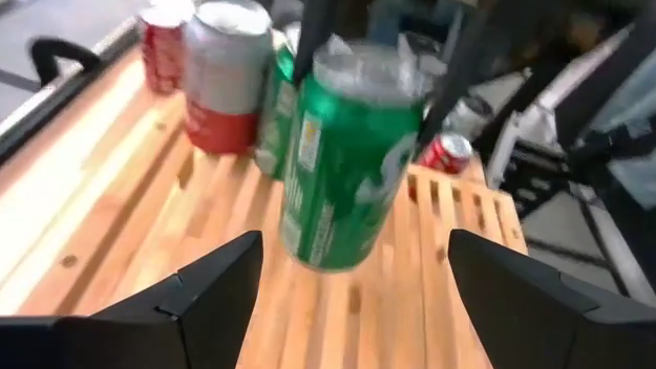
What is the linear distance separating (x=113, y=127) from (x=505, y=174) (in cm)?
77.1

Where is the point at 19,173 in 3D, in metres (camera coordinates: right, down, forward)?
(-0.389, -0.014, 0.424)

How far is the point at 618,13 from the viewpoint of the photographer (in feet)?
0.455

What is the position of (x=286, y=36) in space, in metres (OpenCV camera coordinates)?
(-0.029, -0.104, 0.238)

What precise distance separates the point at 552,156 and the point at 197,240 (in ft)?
2.642

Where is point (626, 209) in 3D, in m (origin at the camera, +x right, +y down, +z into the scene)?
(1.857, 0.154, 2.086)

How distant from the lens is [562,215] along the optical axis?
7.249ft

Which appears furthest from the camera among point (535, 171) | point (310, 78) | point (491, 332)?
point (535, 171)

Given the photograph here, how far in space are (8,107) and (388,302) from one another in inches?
75.45

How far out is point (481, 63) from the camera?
5.97 inches

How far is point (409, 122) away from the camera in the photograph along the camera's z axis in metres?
0.154

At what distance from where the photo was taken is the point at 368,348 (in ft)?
0.822

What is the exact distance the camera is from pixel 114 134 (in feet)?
1.641

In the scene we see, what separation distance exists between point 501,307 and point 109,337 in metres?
0.079

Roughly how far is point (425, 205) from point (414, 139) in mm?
208

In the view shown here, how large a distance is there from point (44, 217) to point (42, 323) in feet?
1.575

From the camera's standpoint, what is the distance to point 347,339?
250 mm

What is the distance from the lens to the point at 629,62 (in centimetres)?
215.9

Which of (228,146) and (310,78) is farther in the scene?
(228,146)

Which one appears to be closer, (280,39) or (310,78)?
(310,78)

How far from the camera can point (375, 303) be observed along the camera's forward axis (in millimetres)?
273

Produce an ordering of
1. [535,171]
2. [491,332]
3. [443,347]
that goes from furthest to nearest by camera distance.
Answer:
[535,171]
[443,347]
[491,332]

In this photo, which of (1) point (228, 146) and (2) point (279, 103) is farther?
(1) point (228, 146)
